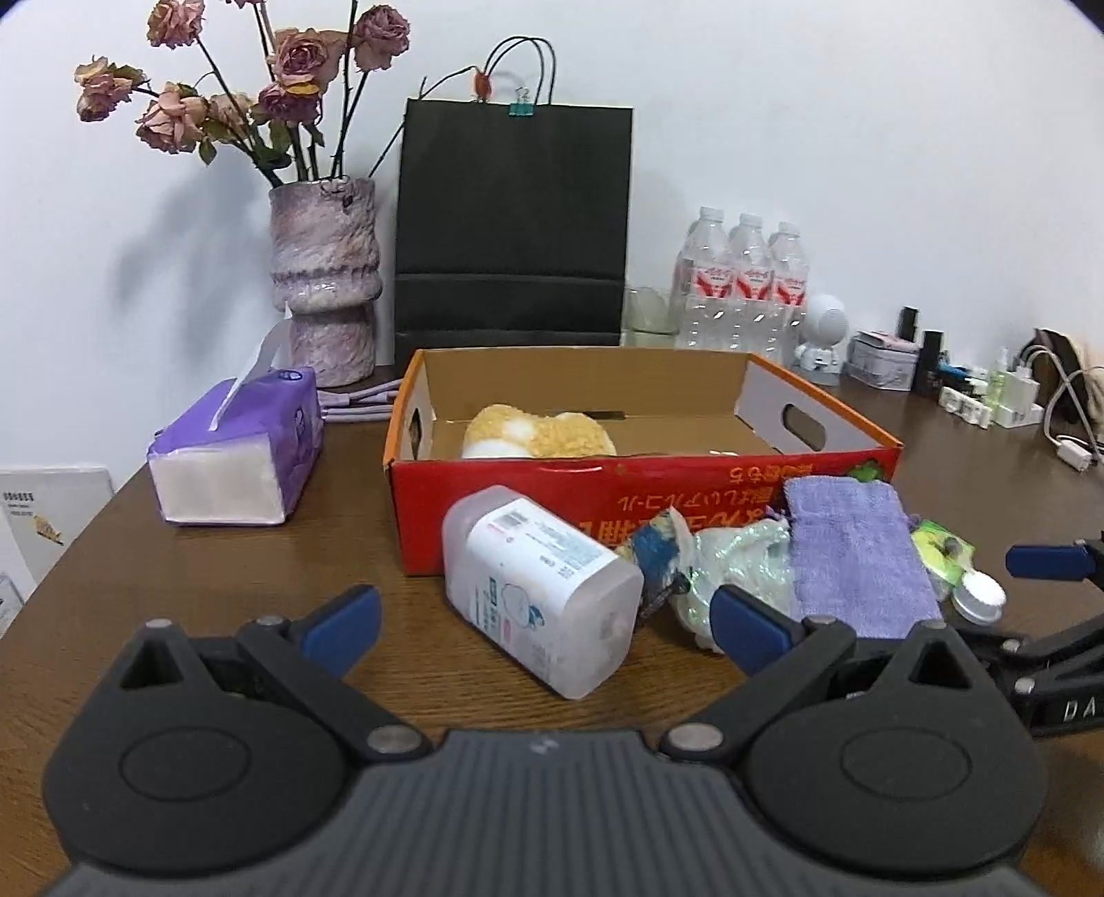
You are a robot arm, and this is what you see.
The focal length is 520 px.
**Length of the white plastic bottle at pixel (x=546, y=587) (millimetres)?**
Around 99 millimetres long.

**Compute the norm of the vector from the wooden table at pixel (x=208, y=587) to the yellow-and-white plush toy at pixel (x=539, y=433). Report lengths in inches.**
About 9.1 inches, straight-line.

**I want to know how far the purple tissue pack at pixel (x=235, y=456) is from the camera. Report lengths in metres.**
The purple tissue pack at pixel (x=235, y=456) sits about 0.281 metres away.

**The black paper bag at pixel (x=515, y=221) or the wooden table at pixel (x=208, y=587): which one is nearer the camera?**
It looks like the wooden table is nearer.

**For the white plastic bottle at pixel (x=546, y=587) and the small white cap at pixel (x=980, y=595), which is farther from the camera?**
The small white cap, I'd say.

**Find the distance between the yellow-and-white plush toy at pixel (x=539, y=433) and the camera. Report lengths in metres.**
It's roughly 0.330 metres from the lens.

